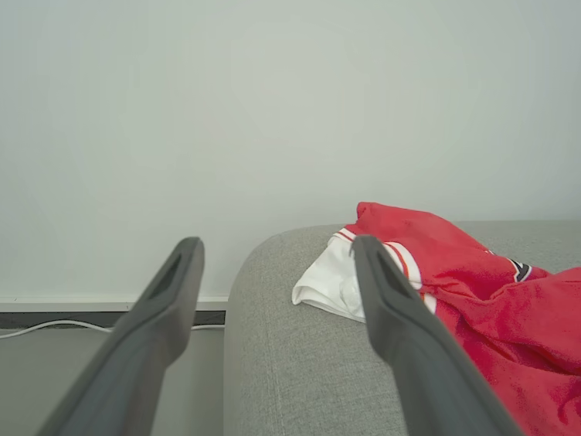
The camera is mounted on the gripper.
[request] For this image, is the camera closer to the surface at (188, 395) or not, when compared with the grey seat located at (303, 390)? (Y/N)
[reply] N
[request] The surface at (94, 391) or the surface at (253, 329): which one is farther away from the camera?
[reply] the surface at (253, 329)
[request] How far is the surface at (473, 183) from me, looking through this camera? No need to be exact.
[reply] approx. 61 cm
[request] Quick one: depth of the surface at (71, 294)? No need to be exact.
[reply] approx. 62 cm
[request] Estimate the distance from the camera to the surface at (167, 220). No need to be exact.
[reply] approx. 57 cm
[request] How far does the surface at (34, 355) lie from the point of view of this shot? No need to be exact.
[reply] approx. 59 cm
